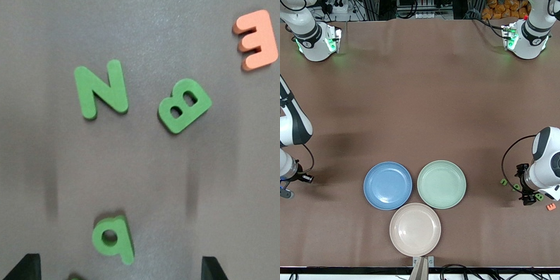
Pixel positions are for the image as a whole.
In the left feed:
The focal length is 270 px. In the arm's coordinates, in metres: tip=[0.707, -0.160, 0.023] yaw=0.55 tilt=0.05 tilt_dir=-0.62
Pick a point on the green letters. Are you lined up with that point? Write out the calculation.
Green letters: at (113, 237)
Where the gripper would land: (122, 255)
Offset right in the picture ~ -0.006 m
Offset up in the picture ~ 0.011 m
Picture right, in the arm's axes = (cos(yaw), sin(yaw)) = (cos(0.55), sin(0.55)) = (0.853, 0.523)
Picture up, in the arm's axes = (-sin(yaw), cos(yaw)) = (-0.523, 0.853)
Move = offset right * picture right + offset up * picture up = -0.006 * (0.853, 0.523) + 0.011 * (-0.523, 0.853) = (-0.011, 0.006) m
Goal = tip + move = (0.707, -0.160) + (-0.011, 0.006) = (0.696, -0.154) m
Distance to move = sqrt((-0.011)**2 + 0.006**2) = 0.013 m
Lined up (within 0.02 m)? 0.013 < 0.02, so yes
